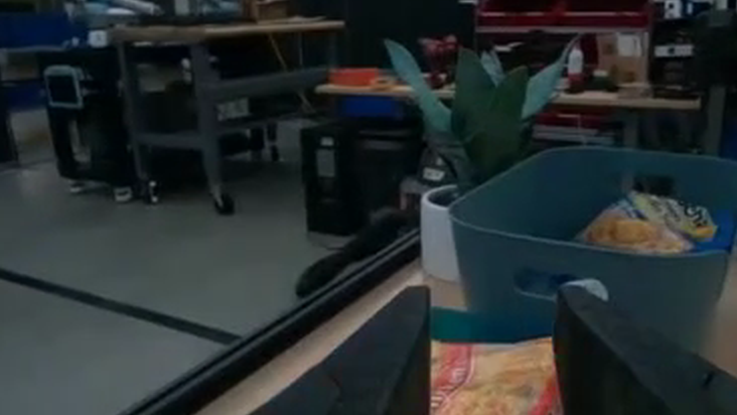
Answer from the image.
### Looking at this photo, is the surface at (194, 95) or the surface at (272, 152) farther from where the picture was taken?
the surface at (272, 152)

### The surface at (25, 47) closer than 30 feet to the lens? True or false?
true

### What depth would a depth sensor at the camera report for the surface at (83, 57)? (in feet)
about 13.7 feet

### Can you measure the surface at (272, 152) to the surface at (194, 95)? (in feet)
about 2.9 feet

### Quick one: depth of the surface at (307, 17)? (in feet)
about 14.5 feet

### Camera-to-surface at (152, 339) range? (in feet)
about 7.8 feet

